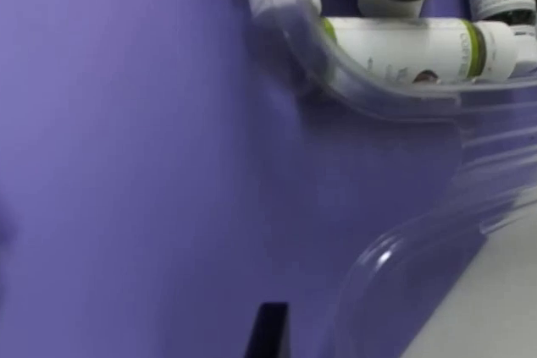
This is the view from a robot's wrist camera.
If you guide a person facing the camera toward the white bottle at (431, 50) by clock directions, with 12 straight ahead, is it closer to 9 o'clock or 3 o'clock?
(A) 3 o'clock
(B) 9 o'clock
Answer:
B
In a y-up frame laid over the photo, is the y component of the offset vector from the white bottle at (431, 50) toward the lid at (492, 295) negative or positive?
(A) negative
(B) positive
Answer:
A
